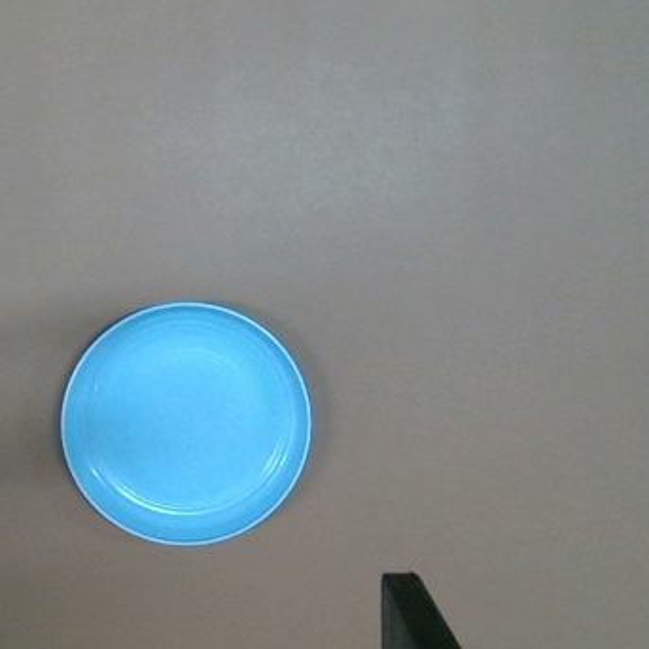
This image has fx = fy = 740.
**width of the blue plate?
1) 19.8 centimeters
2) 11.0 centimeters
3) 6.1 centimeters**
1

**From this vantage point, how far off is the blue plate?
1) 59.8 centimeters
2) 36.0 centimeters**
1

